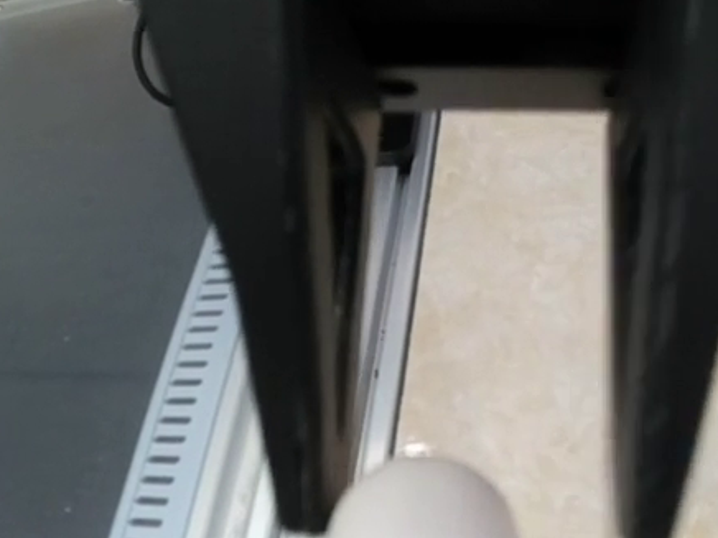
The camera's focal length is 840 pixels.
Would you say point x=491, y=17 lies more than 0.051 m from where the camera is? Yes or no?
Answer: Yes
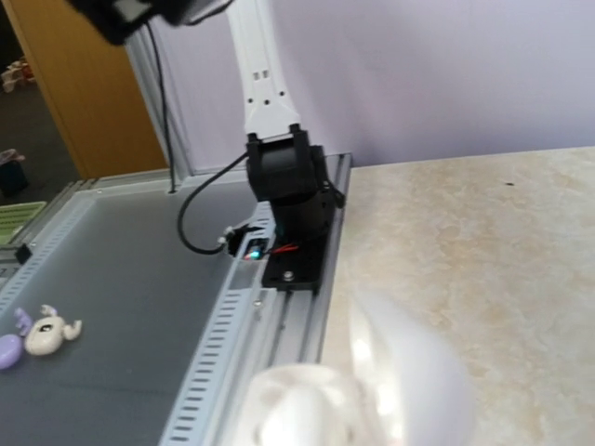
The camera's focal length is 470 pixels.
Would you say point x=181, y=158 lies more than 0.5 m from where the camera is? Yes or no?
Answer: Yes
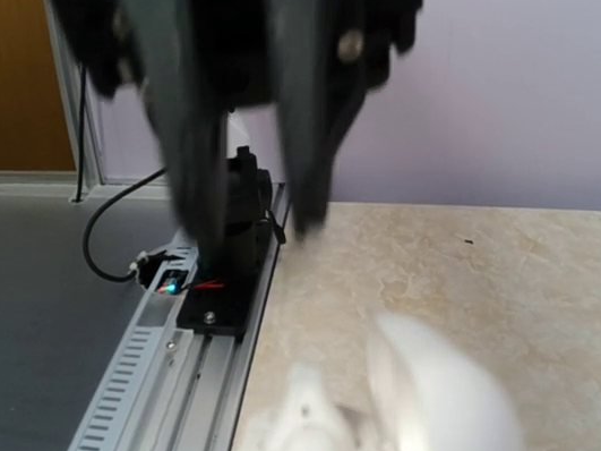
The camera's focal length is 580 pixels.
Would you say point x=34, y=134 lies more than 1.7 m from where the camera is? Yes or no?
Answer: No
